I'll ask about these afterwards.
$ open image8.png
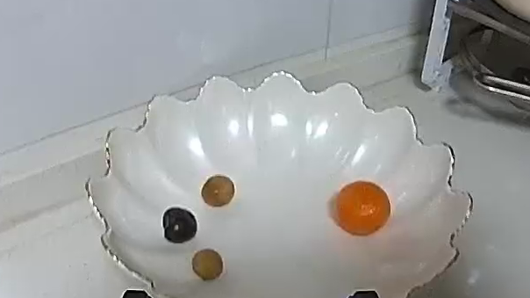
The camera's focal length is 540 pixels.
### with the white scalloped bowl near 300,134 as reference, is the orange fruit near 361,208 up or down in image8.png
Down.

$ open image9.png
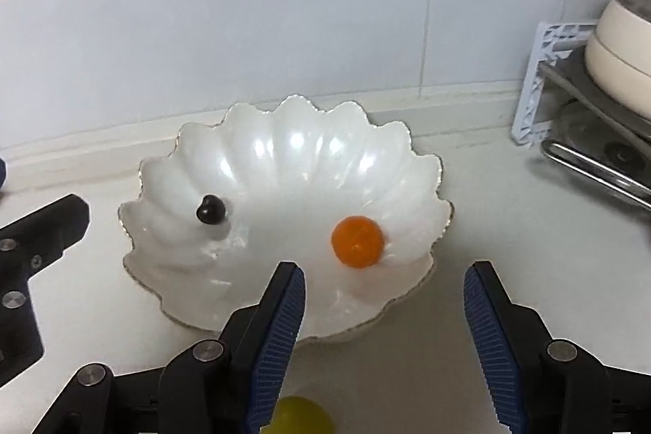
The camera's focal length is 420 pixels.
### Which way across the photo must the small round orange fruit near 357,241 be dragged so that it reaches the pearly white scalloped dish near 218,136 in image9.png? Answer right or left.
Left.

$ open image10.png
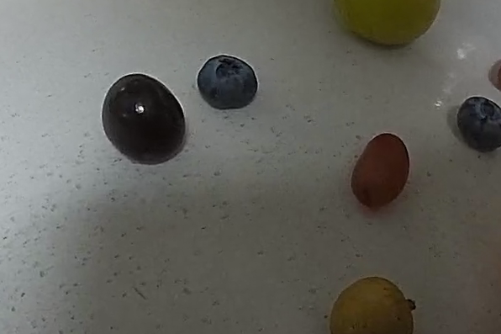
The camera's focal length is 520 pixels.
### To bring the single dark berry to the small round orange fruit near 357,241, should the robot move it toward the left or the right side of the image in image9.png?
Right.

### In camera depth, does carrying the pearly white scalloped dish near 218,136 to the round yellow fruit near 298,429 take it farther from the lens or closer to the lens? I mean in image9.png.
Closer.

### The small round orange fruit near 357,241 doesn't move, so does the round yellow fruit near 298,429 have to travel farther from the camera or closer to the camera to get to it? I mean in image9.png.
Farther.

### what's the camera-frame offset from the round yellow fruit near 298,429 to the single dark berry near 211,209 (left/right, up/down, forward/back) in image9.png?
Left: 112 millimetres, up: 117 millimetres, forward: 158 millimetres.

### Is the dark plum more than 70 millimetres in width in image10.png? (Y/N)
N.

